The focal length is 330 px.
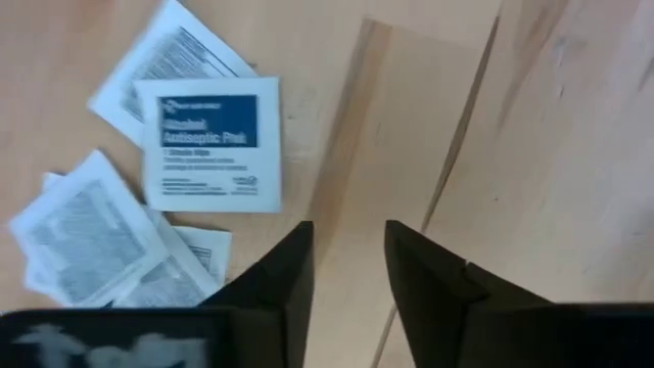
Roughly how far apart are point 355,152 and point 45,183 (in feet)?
0.392

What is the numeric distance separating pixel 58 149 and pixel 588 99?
0.644ft

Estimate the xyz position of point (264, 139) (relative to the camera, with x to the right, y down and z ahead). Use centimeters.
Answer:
(-2.3, -1.6, 12.2)

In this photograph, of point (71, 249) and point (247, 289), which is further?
point (71, 249)

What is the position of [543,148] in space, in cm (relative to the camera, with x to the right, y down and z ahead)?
(7.9, -1.3, 12.0)

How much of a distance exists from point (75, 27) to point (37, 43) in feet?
0.052

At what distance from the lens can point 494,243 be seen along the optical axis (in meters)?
0.126

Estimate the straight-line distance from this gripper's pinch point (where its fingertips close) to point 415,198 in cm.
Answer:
3.1

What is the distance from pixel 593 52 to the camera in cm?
11.3

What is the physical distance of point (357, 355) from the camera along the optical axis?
137 mm

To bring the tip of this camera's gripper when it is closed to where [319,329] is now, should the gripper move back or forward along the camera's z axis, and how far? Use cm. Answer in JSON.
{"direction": "forward", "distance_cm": 2.6}

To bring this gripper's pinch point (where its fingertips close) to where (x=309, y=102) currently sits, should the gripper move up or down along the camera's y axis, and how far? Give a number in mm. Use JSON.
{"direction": "up", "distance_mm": 48}

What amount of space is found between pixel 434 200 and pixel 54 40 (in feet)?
0.495

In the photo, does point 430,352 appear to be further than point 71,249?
No

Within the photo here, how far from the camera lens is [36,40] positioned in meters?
0.120

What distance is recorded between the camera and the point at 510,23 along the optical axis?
113 mm

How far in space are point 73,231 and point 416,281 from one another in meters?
0.129

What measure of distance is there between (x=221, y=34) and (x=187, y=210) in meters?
0.066

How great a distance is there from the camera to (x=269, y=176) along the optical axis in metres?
0.124

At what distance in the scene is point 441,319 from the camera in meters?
0.068

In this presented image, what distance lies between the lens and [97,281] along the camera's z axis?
5.17 inches

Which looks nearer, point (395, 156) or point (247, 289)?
point (247, 289)

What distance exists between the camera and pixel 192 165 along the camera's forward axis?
0.124 meters

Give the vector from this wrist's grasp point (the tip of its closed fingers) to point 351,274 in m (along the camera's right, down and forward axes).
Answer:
(-0.001, 0.017, 0.021)

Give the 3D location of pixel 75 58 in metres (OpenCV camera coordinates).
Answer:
(-0.092, -0.046, 0.120)
